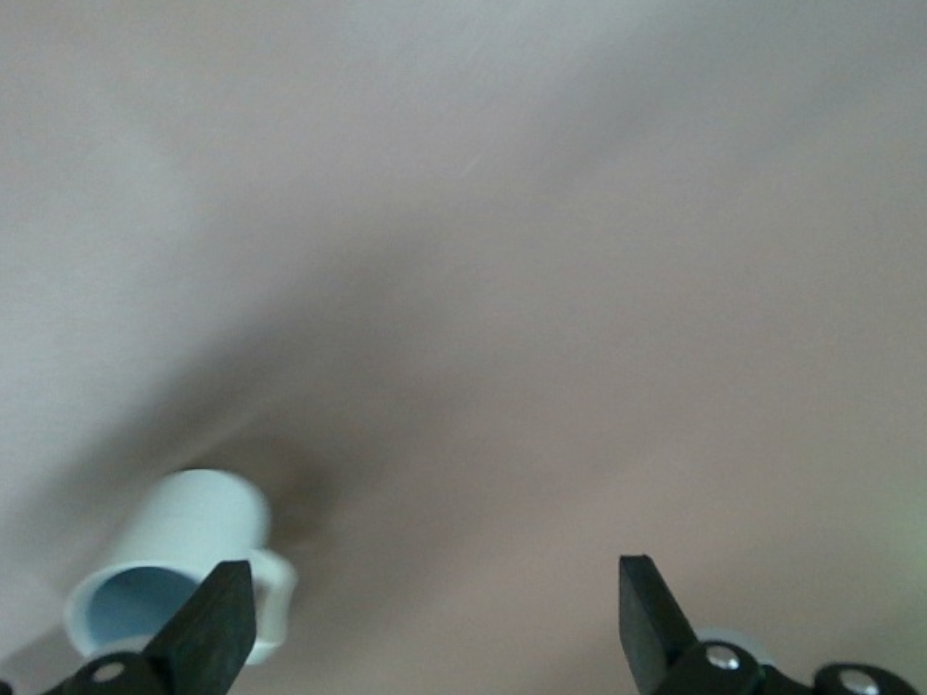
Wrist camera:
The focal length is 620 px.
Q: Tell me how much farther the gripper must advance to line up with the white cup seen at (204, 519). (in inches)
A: 7.2
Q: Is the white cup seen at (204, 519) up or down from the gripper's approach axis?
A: down
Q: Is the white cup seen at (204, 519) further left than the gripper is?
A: Yes.
